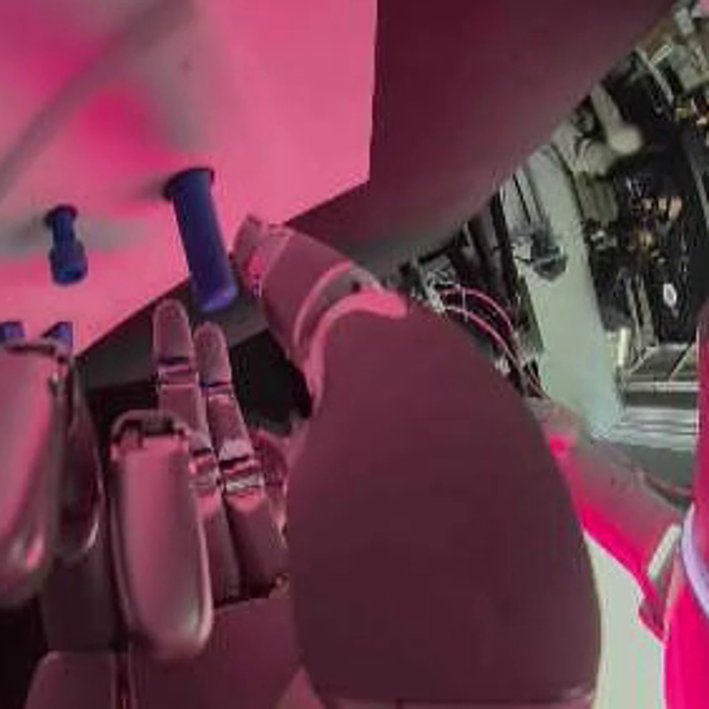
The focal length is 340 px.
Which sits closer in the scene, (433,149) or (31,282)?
(31,282)

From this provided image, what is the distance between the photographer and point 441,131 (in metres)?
0.202

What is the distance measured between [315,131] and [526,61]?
12.2cm

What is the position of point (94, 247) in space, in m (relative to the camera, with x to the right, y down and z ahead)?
(-0.112, -0.041, 0.119)

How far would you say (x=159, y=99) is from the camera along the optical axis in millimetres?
79

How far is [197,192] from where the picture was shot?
0.378ft

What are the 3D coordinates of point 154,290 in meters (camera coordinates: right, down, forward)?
(-0.135, -0.038, 0.206)

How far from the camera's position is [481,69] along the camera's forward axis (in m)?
0.149

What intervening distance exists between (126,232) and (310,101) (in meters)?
0.091

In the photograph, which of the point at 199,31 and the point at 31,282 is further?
the point at 31,282

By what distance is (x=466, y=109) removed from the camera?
18.4cm

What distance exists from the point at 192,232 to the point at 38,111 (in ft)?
0.210

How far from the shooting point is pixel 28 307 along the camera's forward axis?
0.387 feet

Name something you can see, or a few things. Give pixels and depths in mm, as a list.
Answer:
- smaller peg (64, 245): 85 mm
- blue cylinder (197, 235): 114 mm

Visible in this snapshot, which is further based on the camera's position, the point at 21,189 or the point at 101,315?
the point at 101,315

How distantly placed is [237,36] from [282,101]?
3.6 cm

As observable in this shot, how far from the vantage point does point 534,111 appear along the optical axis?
0.703 feet

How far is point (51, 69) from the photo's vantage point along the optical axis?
1.92 inches
